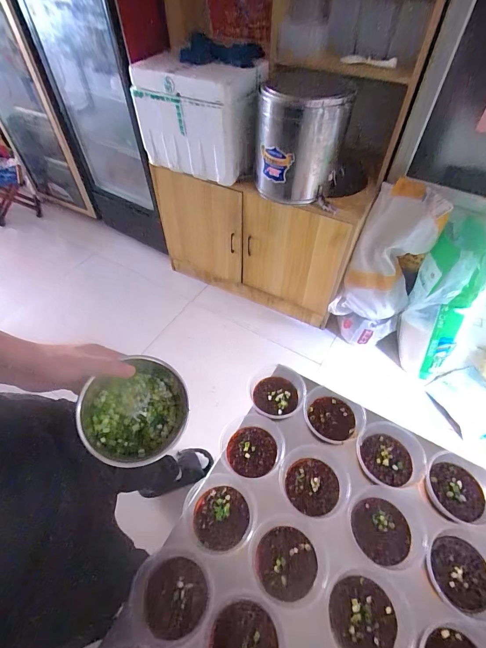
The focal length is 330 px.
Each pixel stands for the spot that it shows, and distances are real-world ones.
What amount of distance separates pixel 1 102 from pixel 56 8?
2.055ft

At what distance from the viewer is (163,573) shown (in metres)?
0.479

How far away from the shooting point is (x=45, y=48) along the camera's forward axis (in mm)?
1245

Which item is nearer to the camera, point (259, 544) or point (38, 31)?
point (259, 544)

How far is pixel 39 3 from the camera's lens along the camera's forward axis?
113.3cm

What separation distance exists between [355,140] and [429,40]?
30.5 cm

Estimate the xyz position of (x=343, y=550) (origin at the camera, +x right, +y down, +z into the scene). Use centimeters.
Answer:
(14.7, 33.1, 47.9)

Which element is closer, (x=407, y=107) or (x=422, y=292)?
(x=407, y=107)

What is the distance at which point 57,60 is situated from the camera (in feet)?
4.166

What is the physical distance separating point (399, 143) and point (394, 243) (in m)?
0.377

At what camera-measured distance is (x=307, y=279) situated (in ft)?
4.996

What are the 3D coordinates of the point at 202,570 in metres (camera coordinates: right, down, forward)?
(-0.059, 0.359, 0.476)

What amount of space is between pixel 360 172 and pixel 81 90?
127.0 cm

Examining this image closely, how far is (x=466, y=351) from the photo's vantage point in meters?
1.594

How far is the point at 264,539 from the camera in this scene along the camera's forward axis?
1.662 ft

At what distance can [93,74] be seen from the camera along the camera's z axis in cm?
129.6

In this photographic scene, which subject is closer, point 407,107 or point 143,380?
point 143,380

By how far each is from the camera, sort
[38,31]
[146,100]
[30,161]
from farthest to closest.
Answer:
[30,161] > [38,31] > [146,100]

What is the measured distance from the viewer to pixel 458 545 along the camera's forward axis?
49.2 cm

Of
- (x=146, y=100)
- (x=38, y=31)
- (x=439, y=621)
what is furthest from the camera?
(x=38, y=31)

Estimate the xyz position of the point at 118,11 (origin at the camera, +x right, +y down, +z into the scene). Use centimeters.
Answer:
(-43.1, -108.1, 113.4)

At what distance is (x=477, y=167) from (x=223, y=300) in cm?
126.3

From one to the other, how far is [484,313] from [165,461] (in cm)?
147.7
